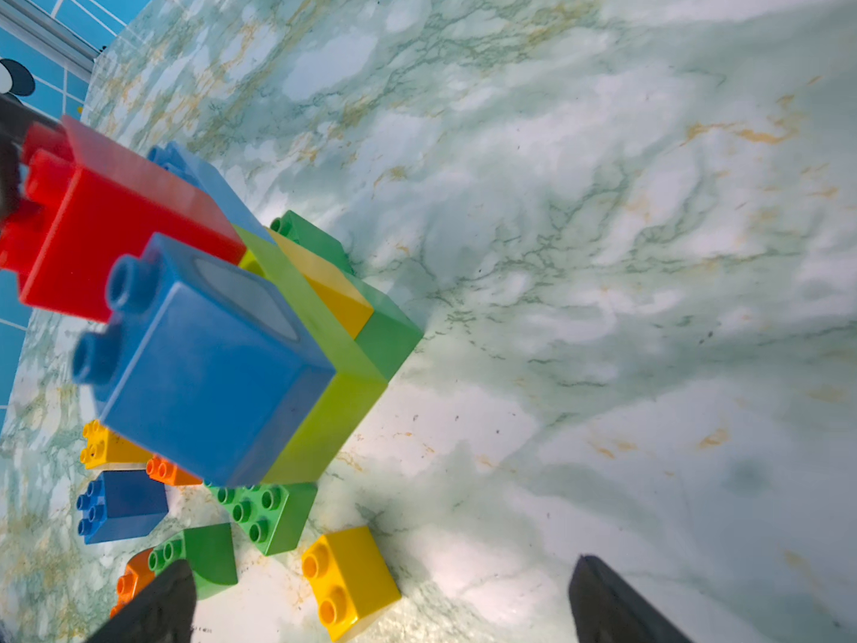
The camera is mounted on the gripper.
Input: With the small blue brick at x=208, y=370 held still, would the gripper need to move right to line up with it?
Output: no
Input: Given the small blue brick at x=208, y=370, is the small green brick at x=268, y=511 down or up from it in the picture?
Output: down
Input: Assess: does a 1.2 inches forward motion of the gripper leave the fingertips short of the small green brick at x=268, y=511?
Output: yes
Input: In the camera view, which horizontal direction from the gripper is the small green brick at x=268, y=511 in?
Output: left
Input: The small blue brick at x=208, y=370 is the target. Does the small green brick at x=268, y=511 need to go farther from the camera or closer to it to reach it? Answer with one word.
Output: closer
